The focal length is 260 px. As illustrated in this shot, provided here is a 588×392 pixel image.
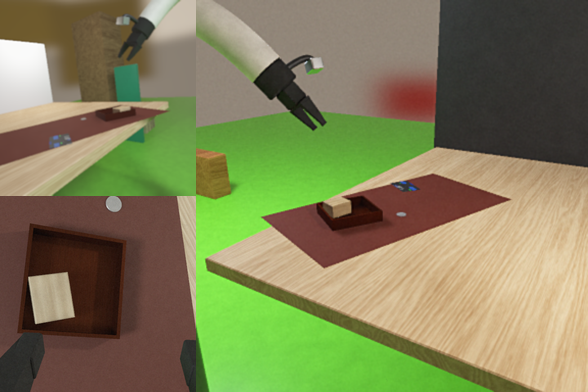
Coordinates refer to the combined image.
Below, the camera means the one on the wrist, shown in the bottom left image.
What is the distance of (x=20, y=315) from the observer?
279 mm

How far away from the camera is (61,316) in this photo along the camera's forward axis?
0.281m

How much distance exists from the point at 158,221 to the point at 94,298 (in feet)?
0.465

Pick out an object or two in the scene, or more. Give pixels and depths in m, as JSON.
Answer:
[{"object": "block", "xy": [51, 297], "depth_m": 0.280}, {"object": "tray", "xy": [87, 280], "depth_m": 0.323}, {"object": "coin", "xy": [113, 204], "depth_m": 0.343}]

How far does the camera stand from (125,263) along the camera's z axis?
1.120 feet

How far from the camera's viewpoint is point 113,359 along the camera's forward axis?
12.82 inches

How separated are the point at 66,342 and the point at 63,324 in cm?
2.2

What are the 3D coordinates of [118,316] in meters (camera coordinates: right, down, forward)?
(0.024, 0.027, 0.306)

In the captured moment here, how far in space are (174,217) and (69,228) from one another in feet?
0.499

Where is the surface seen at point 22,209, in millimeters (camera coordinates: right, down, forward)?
(-89, -100, 314)

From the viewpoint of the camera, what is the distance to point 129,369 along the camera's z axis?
0.330 meters

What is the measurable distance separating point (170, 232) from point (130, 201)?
0.232 ft

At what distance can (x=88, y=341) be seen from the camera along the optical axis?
32.0 cm

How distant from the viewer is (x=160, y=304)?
0.349 m

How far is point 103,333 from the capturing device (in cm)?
32.2
